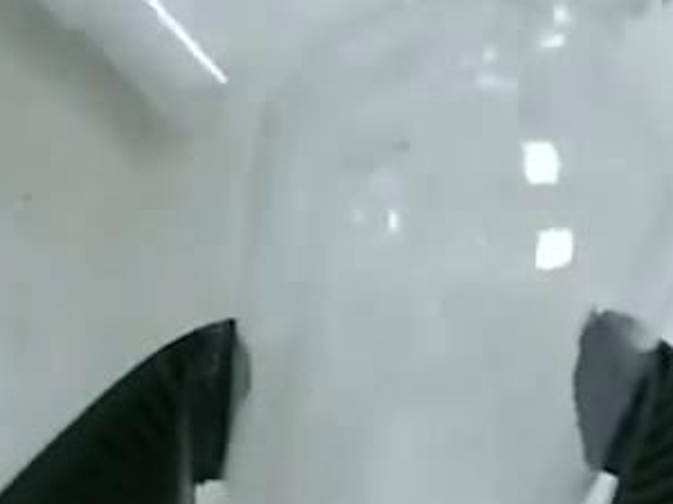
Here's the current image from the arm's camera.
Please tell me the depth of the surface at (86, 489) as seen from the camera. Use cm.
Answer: I'd say 10.3 cm.
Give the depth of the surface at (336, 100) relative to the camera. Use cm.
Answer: It's 18.2 cm away.
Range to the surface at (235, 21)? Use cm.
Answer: Approximately 18.2 cm.
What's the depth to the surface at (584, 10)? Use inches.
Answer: About 7.1 in.
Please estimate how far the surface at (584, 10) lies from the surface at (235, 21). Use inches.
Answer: The distance is about 2.5 in.
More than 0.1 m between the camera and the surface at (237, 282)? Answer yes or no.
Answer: Yes
